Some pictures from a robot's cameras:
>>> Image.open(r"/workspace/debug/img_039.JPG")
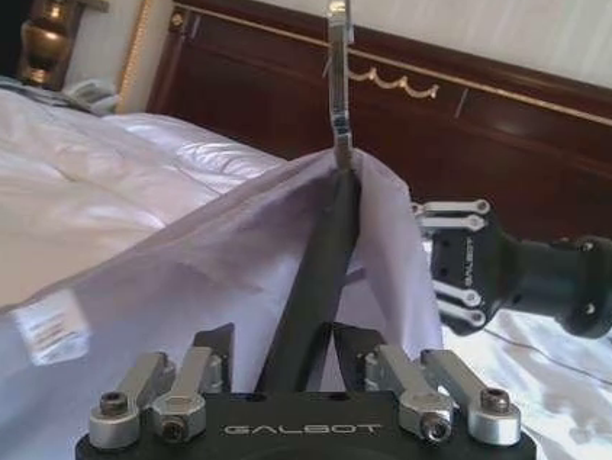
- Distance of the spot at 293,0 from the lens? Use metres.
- It's 2.11 metres away.
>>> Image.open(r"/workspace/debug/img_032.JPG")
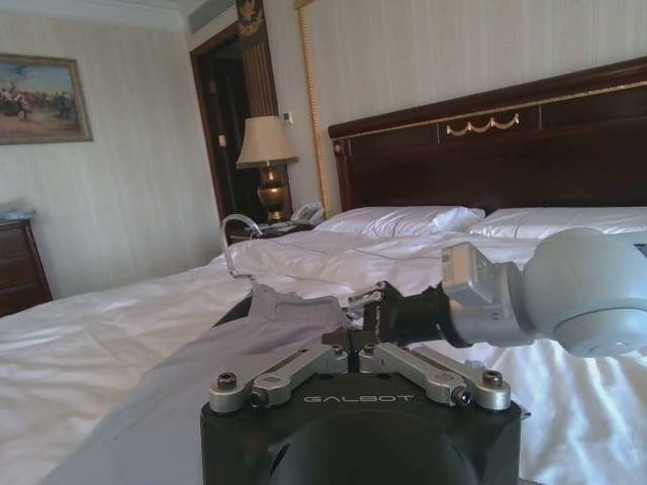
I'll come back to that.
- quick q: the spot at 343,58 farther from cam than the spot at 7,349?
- Yes.
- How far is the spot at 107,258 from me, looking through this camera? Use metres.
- The camera is 3.33 metres from the spot at 107,258.
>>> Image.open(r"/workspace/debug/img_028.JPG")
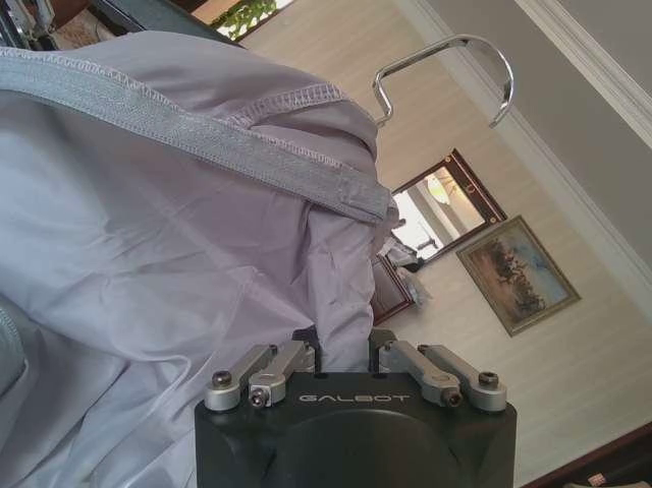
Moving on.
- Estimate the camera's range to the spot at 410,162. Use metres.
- That's 3.63 metres.
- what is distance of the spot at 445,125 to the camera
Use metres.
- 3.61 metres.
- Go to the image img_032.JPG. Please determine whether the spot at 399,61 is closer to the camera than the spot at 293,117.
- Yes.
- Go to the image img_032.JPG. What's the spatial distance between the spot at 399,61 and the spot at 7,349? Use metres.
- About 2.08 metres.
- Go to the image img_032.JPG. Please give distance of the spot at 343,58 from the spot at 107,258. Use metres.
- Around 2.48 metres.
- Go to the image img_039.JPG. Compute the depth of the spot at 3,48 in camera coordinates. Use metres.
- It's about 3.28 metres away.
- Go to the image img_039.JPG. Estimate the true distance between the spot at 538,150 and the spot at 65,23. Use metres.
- That's roughly 1.96 metres.
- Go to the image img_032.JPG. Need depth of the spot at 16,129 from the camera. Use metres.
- Approximately 2.84 metres.
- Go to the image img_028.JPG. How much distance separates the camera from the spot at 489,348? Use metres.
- 3.23 metres from the camera.
